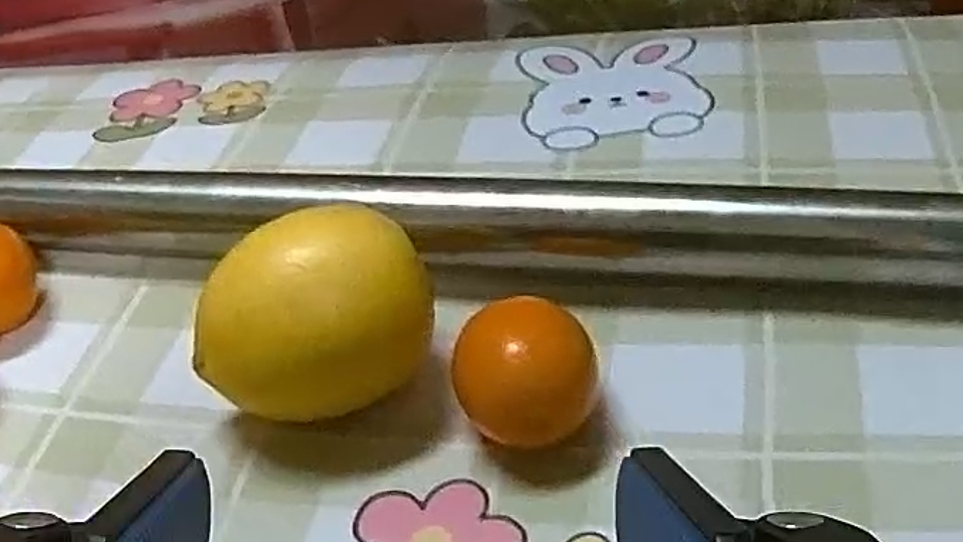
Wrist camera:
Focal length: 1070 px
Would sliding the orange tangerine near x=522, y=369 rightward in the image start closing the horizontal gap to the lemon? No
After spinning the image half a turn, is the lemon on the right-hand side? Yes
